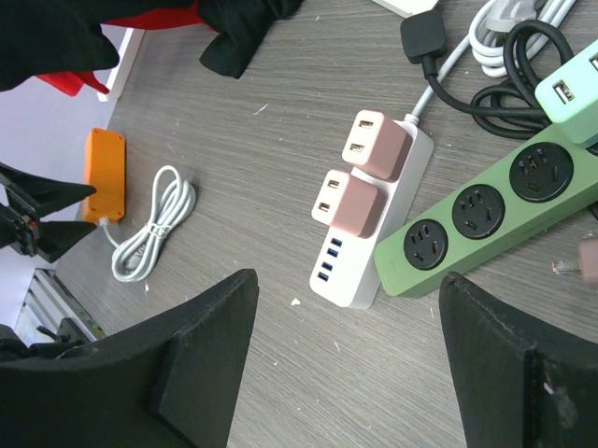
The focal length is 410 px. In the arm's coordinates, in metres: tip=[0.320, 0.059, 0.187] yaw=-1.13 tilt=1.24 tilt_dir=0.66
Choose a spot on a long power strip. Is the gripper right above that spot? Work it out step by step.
Long power strip: at (509, 201)
Spot straight below the gripper: (482, 314)
Offset right in the image ≈ 0.037 m
Offset up in the image ≈ 0.062 m
Image right, in the arm's axes = (cos(yaw), sin(yaw)) = (cos(-1.13), sin(-1.13)) = (0.427, -0.904)
Image up, in the arm's axes = (-sin(yaw), cos(yaw)) = (0.904, 0.427)
Move = offset right × image right + offset up × image up = 0.037 × (0.427, -0.904) + 0.062 × (0.904, 0.427) = (0.072, -0.007) m
Goal = tip + move = (0.320, 0.059) + (0.072, -0.007) = (0.392, 0.052) m
Distance to move = √(0.072² + (-0.007)²) = 0.072 m
Lined up (within 0.02 m)? 0.072 ≥ 0.02, so no
